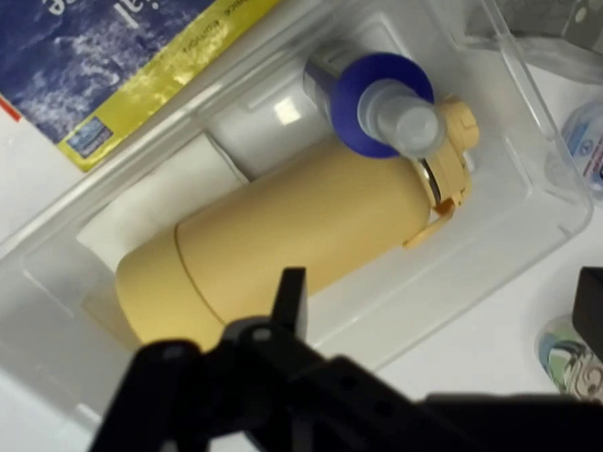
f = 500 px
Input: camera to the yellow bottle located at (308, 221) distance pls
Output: In camera coordinates, the yellow bottle located at (308, 221) has a depth of 313 mm.
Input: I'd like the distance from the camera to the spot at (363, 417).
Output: The spot at (363, 417) is at a depth of 82 mm.
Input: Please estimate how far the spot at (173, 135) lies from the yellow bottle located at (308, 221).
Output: As the crow flies, the spot at (173, 135) to the yellow bottle located at (308, 221) is 116 mm.
